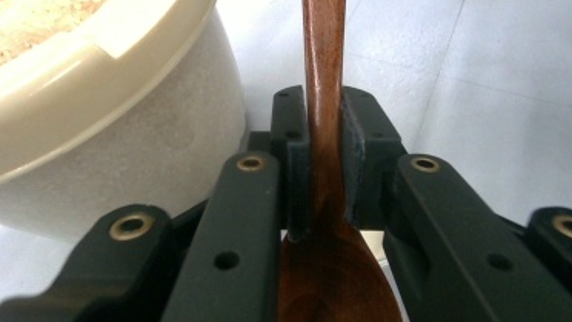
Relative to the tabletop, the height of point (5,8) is 12.2 centimeters.
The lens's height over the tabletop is 21.5 centimeters.
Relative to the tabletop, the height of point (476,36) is 0.0 centimeters.
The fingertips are 12.5 centimeters off the tabletop.
